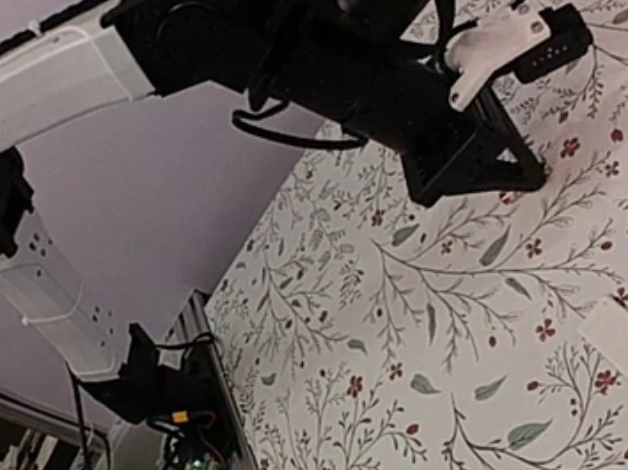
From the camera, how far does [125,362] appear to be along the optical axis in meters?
0.574

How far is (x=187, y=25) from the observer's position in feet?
0.946

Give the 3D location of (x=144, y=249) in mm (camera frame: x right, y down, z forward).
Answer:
(-229, 18, 799)

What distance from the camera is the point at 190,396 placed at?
63.2cm

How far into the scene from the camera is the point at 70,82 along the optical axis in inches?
12.53

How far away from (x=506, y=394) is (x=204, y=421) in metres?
0.367

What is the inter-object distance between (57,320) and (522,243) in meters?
0.389

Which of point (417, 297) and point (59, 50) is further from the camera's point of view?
point (417, 297)

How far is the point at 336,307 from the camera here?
1.807 ft

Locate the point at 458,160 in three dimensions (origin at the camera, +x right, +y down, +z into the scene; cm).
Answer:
(8.2, -4.3, 33.8)

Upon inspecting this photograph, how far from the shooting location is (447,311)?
1.418 feet

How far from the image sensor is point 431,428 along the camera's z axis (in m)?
0.392

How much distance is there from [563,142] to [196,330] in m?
0.543

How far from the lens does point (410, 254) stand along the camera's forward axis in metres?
0.498

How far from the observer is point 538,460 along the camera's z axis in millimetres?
314

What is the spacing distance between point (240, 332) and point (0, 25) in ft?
1.538

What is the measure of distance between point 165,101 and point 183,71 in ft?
1.475

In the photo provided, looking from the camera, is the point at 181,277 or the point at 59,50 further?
the point at 181,277

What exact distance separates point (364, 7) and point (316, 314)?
33.9 centimetres

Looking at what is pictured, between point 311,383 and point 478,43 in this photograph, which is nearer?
point 478,43

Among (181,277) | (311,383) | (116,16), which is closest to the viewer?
(116,16)

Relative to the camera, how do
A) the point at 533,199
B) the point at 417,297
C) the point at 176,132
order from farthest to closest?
1. the point at 176,132
2. the point at 417,297
3. the point at 533,199

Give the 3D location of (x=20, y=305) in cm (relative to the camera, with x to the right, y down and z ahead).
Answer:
(-25.5, 6.0, 48.1)
